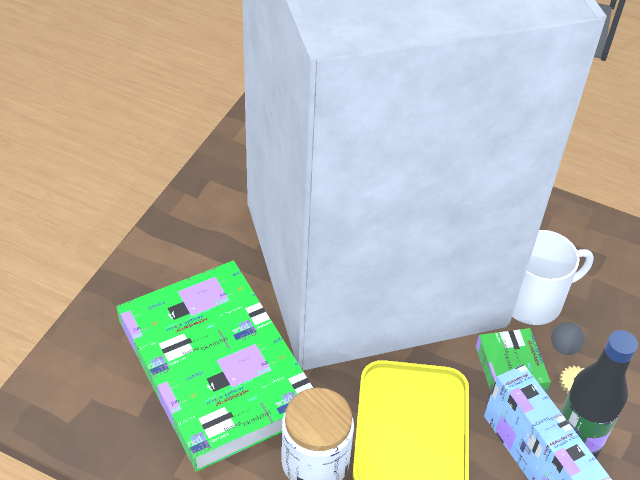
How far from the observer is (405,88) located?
946 mm

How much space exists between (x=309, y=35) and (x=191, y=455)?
1.722ft

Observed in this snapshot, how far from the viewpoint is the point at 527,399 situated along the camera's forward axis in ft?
3.782

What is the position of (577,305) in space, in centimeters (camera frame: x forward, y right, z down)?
(136.1, 35.1, 8.9)

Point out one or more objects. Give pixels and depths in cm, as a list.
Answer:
- ball (567,338): 127.8 cm
- mug (549,263): 135.7 cm

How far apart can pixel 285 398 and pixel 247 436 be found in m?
0.065

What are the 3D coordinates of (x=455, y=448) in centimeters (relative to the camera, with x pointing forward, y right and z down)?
(121.0, 16.4, 25.3)

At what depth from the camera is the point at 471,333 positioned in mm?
1321

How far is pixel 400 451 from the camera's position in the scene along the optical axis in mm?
1204

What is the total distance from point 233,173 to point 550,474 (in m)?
0.647

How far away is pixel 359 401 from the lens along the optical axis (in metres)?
1.236

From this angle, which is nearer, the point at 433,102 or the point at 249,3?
the point at 433,102

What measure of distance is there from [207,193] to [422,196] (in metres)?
0.481

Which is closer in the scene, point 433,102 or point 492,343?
point 433,102

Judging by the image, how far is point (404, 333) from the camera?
4.186ft

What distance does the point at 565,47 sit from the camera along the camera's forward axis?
962mm

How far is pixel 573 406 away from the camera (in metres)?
1.121

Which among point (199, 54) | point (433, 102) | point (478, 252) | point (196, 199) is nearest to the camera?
point (433, 102)
